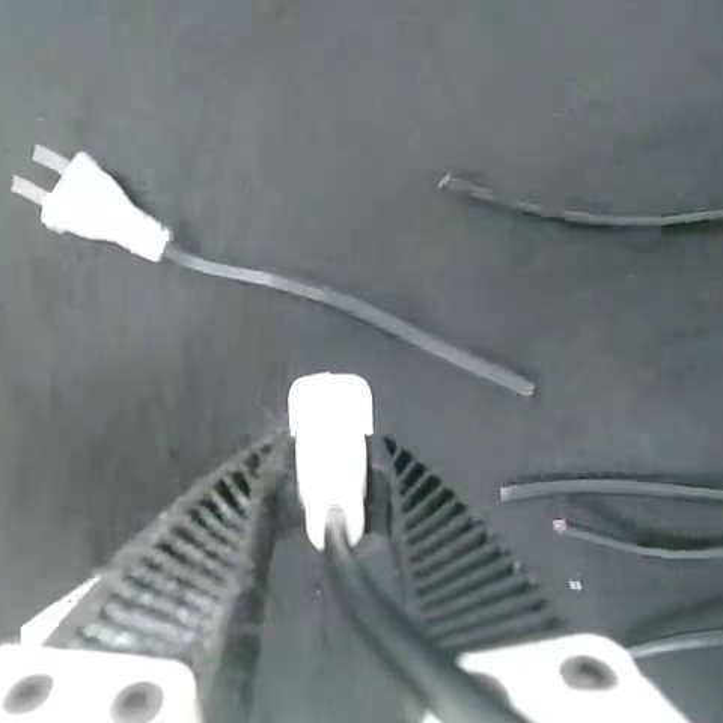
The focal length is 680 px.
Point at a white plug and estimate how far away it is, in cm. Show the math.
Position in the image: (330, 411)
Endpoints: (295, 460), (366, 460)
Size in pixels = 366 - 295 = 71 px
True size: about 1.3 cm
Distance from the camera = focal length * true size / size in pixels = 680 * 1.3 / 71 = 12.5 cm
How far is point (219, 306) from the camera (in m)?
0.226
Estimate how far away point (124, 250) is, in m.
0.230
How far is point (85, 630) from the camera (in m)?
0.083
